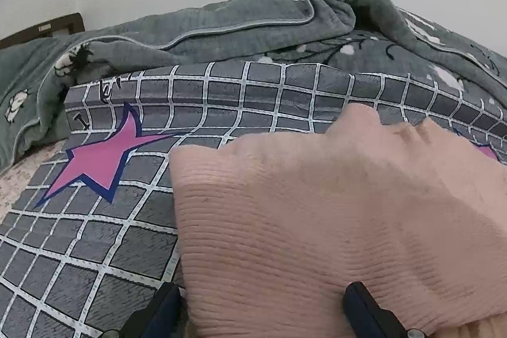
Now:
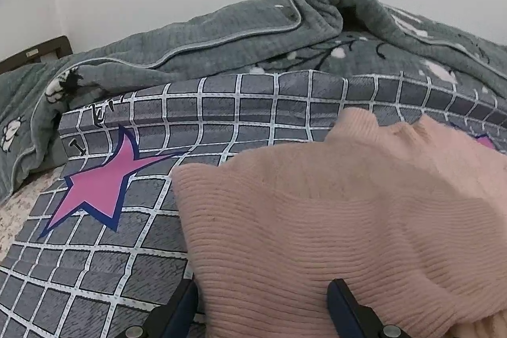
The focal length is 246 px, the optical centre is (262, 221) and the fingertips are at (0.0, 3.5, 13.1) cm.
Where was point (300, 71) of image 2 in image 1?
[308, 63]
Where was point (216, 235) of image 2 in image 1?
[209, 215]
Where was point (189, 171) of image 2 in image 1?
[188, 151]
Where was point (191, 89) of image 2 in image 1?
[198, 72]
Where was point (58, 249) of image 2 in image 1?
[53, 217]
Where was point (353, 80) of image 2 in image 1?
[360, 77]
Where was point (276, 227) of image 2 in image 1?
[270, 213]
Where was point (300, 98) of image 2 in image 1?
[306, 90]
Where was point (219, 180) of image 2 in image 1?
[217, 163]
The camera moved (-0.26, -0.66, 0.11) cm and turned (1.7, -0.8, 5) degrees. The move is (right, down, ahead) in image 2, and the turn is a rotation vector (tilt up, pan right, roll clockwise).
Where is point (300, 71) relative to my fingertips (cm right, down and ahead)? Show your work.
In image 1: (308, 63)
Lens distortion: too large to triangulate
Depth ~ 25.3 cm
Right of the camera ~ 4.5 cm
Down from the camera ~ -18.0 cm
Offset = (right, down, depth) - fingertips = (4.5, -18.0, 25.3) - (0.0, 3.5, 13.1) = (4.5, -21.5, 12.2) cm
Between the fingers? no
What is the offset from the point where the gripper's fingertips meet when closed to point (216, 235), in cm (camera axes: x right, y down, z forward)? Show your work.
In image 1: (209, 215)
Lens distortion: small
With the camera's turn undone = (209, 215) rotated by (-1.7, 0.8, -5) degrees = (213, 227)
Shift in y = 227 - 235 = -8 px, too small to triangulate
Depth ~ 12.1 cm
Right of the camera = (x - centre x) * depth / focal length = (216 - 262) * 12.1 / 246 = -2.3 cm
Down from the camera = (y - centre y) * depth / focal length = (235 - 221) * 12.1 / 246 = 0.7 cm
Offset = (right, down, depth) - fingertips = (-2.3, 0.7, 12.1) - (0.0, 3.5, 13.1) = (-2.3, -2.8, -1.0) cm
Between the fingers? no
